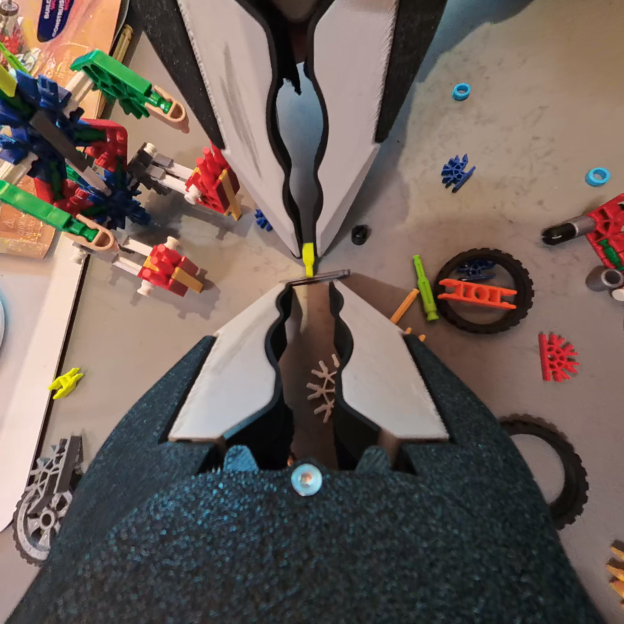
distance camera to the white snowflake-shaped connector @ (x=323, y=388) = 5.5 in
distance camera to pixel (x=576, y=358) = 5.1 in
distance camera to pixel (x=491, y=327) = 5.2 in
distance camera to pixel (x=329, y=58) = 3.3 in
distance camera to pixel (x=622, y=168) = 5.6 in
distance camera to pixel (x=129, y=145) = 7.6 in
